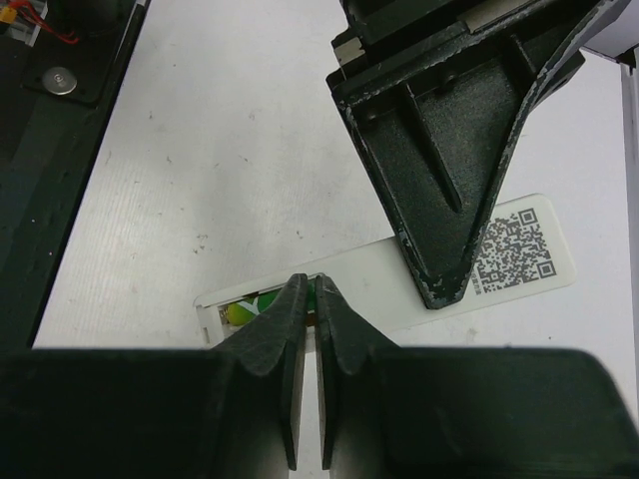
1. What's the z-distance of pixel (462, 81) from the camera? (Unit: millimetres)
about 138 millimetres
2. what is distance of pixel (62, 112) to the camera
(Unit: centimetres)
about 38.7 centimetres
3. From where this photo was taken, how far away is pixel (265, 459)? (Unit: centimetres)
about 6.3 centimetres
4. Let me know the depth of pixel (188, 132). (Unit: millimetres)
about 420 millimetres
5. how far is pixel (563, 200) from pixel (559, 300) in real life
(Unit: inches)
about 5.7 inches
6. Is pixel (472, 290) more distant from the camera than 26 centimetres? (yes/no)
no
